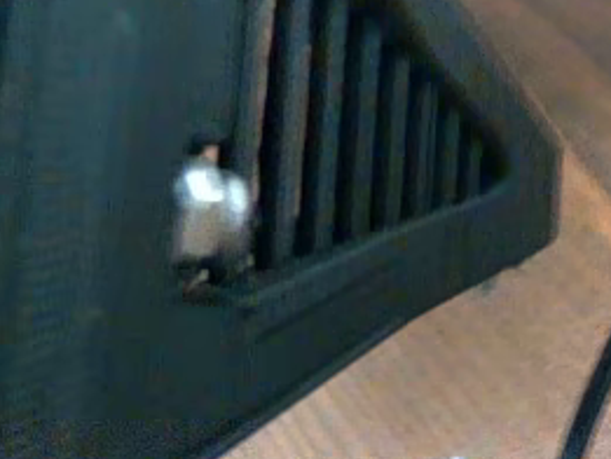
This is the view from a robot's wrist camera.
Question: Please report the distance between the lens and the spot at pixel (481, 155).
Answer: 8.9 cm

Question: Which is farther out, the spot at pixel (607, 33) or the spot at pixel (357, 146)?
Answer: the spot at pixel (607, 33)

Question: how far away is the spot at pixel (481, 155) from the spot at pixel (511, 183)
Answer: 0.5 cm

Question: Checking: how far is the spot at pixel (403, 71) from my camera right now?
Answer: 7.8 cm

